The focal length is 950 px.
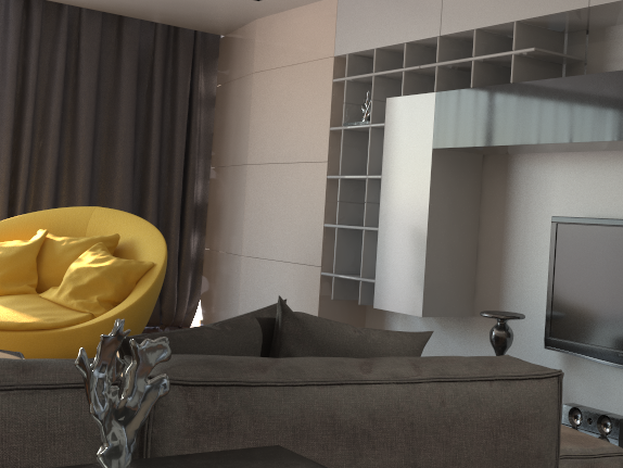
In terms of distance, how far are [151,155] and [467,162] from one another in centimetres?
332

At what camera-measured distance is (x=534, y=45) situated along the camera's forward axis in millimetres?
4884

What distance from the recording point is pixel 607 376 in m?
4.68

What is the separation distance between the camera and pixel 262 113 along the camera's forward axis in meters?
7.18

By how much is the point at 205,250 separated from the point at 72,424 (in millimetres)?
6439

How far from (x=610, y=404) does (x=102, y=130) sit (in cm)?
479

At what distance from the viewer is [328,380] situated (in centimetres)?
213

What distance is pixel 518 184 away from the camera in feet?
17.4

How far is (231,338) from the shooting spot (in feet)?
7.85

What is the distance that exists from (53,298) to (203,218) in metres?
2.88

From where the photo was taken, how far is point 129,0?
23.1ft

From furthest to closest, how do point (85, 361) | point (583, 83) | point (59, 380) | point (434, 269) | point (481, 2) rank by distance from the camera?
point (434, 269) > point (481, 2) > point (583, 83) > point (59, 380) > point (85, 361)

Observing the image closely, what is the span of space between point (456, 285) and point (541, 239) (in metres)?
0.62

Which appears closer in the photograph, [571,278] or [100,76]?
[571,278]

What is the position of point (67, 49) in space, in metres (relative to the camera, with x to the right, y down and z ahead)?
(-1.87, -1.43, 7.64)

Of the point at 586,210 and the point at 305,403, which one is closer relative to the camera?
the point at 305,403

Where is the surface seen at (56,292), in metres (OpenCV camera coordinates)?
(-1.42, 0.33, 5.58)

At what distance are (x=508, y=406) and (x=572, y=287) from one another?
260 cm

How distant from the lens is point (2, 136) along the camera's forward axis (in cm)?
727

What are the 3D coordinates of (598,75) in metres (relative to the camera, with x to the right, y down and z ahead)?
(1.33, -0.74, 4.31)

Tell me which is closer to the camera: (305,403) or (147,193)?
(305,403)

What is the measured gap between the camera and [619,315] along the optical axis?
4454 mm

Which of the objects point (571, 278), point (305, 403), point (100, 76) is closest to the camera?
point (305, 403)
